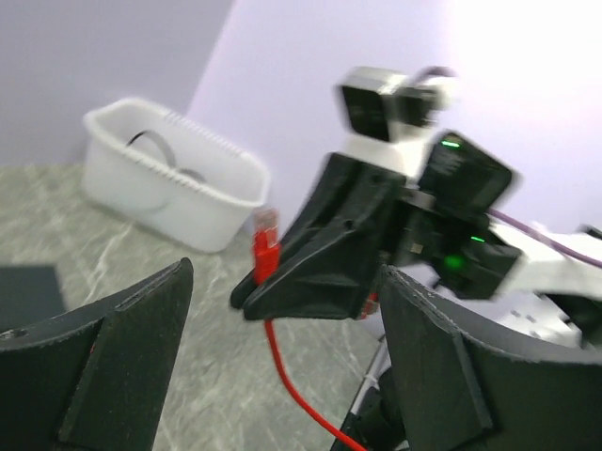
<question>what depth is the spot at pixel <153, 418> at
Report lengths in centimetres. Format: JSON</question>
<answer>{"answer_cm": 11.2}</answer>
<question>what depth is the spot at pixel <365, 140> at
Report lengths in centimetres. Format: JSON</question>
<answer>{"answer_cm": 25.5}</answer>
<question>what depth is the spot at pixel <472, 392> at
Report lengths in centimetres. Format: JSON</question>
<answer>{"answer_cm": 7.0}</answer>
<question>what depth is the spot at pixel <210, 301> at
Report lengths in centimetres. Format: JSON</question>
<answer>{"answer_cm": 62.4}</answer>
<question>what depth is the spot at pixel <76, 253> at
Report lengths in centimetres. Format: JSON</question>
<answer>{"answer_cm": 55.6}</answer>
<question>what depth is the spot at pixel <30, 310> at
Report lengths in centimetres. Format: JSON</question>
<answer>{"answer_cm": 42.2}</answer>
